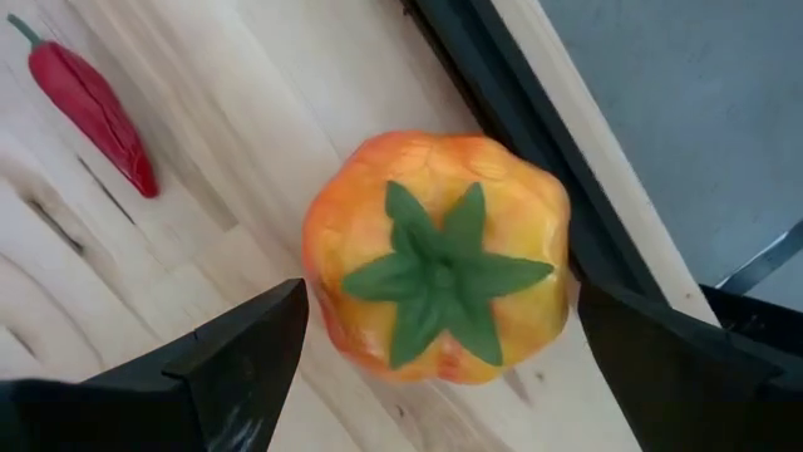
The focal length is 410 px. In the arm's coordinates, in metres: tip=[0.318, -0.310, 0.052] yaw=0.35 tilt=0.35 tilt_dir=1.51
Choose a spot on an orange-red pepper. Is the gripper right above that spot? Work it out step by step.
Orange-red pepper: pixel (438, 256)
Where the gripper would land: (445, 297)
Error right in the picture ~ -0.003 m
Error up in the picture ~ 0.012 m
Picture right, in the arm's axes = (cos(yaw), sin(yaw)) = (cos(0.35), sin(0.35)) = (0.939, 0.343)
Picture up, in the arm's axes = (-sin(yaw), cos(yaw)) = (-0.343, 0.939)
Move = error right * picture right + error up * picture up = -0.003 * (0.939, 0.343) + 0.012 * (-0.343, 0.939) = (-0.007, 0.010) m
Goal = tip + move = (0.318, -0.310) + (-0.007, 0.010) = (0.311, -0.300) m
Length of the move = sqrt((-0.007)**2 + 0.010**2) = 0.012 m
Lined up (within 0.02 m)? 0.012 < 0.02, so yes
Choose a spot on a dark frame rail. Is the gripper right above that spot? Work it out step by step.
Dark frame rail: pixel (552, 136)
Where the gripper would land: (445, 297)
Error right in the picture ~ 0.047 m
Error up in the picture ~ 0.050 m
Picture right, in the arm's axes = (cos(yaw), sin(yaw)) = (cos(0.35), sin(0.35)) = (0.939, 0.343)
Picture up, in the arm's axes = (-sin(yaw), cos(yaw)) = (-0.343, 0.939)
Move = error right * picture right + error up * picture up = 0.047 * (0.939, 0.343) + 0.050 * (-0.343, 0.939) = (0.027, 0.063) m
Goal = tip + move = (0.318, -0.310) + (0.027, 0.063) = (0.345, -0.247) m
Length of the move = sqrt(0.027**2 + 0.063**2) = 0.069 m
Lined up (within 0.02 m)? 0.069 >= 0.02, so no
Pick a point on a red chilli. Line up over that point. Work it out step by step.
Red chilli: pixel (92, 103)
Where the gripper would land: (445, 297)
Error right in the picture ~ -0.109 m
Error up in the picture ~ 0.059 m
Picture right, in the arm's axes = (cos(yaw), sin(yaw)) = (cos(0.35), sin(0.35)) = (0.939, 0.343)
Picture up, in the arm's axes = (-sin(yaw), cos(yaw)) = (-0.343, 0.939)
Move = error right * picture right + error up * picture up = -0.109 * (0.939, 0.343) + 0.059 * (-0.343, 0.939) = (-0.123, 0.018) m
Goal = tip + move = (0.318, -0.310) + (-0.123, 0.018) = (0.195, -0.292) m
Length of the move = sqrt((-0.123)**2 + 0.018**2) = 0.124 m
Lined up before moving (within 0.02 m)? 0.124 >= 0.02, so no
